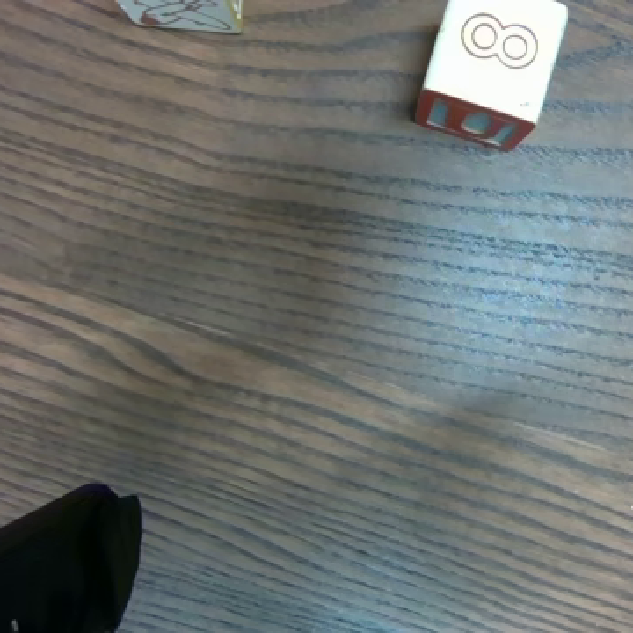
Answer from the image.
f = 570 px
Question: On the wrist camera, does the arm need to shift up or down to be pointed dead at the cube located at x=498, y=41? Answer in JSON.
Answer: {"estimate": "up"}

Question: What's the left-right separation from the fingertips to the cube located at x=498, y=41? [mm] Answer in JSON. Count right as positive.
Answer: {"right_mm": 25}

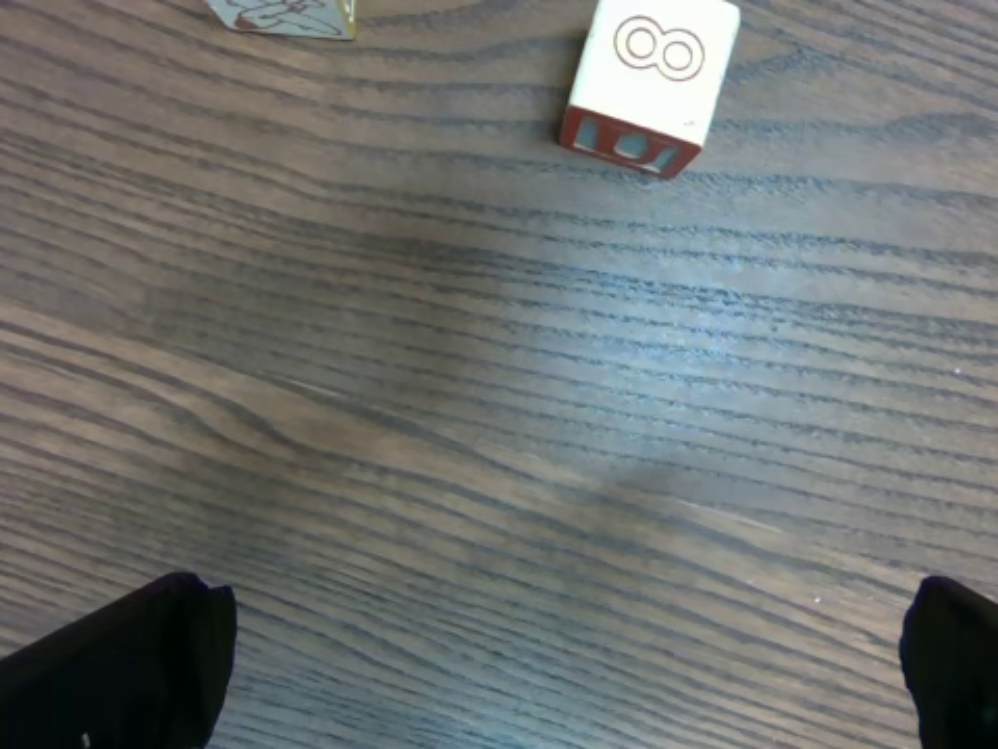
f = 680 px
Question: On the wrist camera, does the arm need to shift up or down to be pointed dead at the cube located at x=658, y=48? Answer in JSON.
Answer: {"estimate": "up"}

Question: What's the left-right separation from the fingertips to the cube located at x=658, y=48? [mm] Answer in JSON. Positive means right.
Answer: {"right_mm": 25}

